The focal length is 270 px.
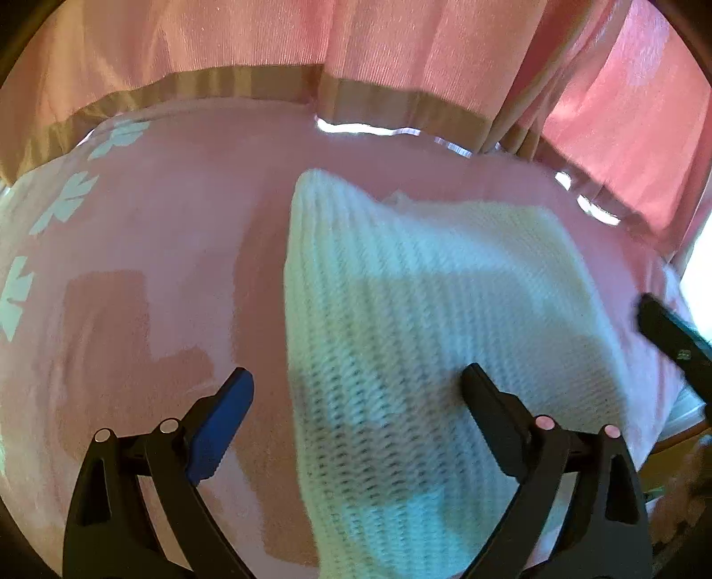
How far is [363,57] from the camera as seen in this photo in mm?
242

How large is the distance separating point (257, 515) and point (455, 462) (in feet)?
0.351

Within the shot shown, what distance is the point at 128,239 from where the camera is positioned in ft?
0.565

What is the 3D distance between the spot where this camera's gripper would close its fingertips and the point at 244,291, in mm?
90

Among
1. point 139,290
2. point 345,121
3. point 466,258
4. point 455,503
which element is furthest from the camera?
point 345,121

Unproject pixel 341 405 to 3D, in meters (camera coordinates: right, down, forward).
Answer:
(-0.004, 0.042, 0.094)

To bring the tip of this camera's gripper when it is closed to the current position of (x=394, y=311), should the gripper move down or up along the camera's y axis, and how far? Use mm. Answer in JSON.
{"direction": "up", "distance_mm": 26}

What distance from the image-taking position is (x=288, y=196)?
232mm

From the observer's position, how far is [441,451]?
0.086 meters

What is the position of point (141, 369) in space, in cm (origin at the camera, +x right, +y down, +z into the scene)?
(-13.1, 4.9, 12.6)

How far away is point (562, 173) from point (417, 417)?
620mm

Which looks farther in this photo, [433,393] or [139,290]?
[139,290]

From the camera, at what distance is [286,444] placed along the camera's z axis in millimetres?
128

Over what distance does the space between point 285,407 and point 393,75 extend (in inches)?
14.76

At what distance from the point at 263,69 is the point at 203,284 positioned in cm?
32.8

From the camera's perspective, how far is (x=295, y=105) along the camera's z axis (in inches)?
13.41

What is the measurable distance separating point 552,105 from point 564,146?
0.345 feet

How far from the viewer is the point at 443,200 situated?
278mm

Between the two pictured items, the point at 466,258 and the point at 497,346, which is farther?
the point at 466,258

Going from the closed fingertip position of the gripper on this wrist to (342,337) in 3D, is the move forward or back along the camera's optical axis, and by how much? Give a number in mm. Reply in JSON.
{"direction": "back", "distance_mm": 24}

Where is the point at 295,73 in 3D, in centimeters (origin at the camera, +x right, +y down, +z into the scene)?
(-8.2, -31.1, 29.7)

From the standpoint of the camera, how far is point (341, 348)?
10.4 cm

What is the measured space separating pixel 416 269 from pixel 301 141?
254 mm

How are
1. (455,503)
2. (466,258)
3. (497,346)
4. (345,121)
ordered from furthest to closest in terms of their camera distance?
(345,121), (466,258), (497,346), (455,503)

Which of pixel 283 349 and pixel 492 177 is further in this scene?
pixel 492 177

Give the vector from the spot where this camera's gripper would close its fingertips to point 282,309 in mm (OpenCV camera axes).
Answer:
(-45, -22, 41)

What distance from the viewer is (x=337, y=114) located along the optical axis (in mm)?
311
